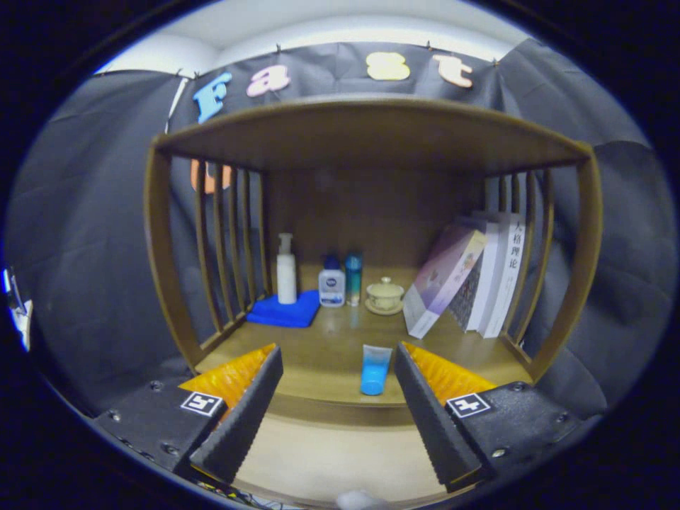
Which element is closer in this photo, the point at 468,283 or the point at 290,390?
the point at 290,390

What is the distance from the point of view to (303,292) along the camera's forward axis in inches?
22.39

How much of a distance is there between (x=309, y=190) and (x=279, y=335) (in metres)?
0.372

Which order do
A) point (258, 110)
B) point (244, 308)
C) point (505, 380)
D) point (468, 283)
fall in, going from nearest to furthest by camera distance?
1. point (258, 110)
2. point (505, 380)
3. point (468, 283)
4. point (244, 308)

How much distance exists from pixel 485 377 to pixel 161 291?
47.7 centimetres

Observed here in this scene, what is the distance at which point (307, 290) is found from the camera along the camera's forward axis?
0.575m

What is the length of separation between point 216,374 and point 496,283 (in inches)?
16.50

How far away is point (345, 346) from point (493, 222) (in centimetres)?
36.3

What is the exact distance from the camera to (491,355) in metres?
0.287

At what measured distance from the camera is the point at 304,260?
55.6 centimetres

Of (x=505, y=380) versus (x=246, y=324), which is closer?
(x=505, y=380)

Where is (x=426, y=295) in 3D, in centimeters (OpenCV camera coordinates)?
(16.3, 8.6, 40.2)

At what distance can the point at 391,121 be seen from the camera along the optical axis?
0.209 m

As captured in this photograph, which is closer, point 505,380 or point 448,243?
point 505,380

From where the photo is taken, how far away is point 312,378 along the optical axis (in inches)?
11.06

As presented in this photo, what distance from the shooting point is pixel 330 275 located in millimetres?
506

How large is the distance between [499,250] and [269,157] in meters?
0.448

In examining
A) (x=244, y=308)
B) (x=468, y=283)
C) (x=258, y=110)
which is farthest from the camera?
(x=244, y=308)

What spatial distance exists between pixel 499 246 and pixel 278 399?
1.444ft

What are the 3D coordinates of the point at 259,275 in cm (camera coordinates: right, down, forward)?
(-20.0, 5.7, 54.2)

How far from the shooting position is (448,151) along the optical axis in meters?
0.299

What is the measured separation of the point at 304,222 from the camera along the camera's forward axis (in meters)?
0.534

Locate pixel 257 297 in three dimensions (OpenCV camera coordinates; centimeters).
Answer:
(-19.7, 11.5, 51.2)
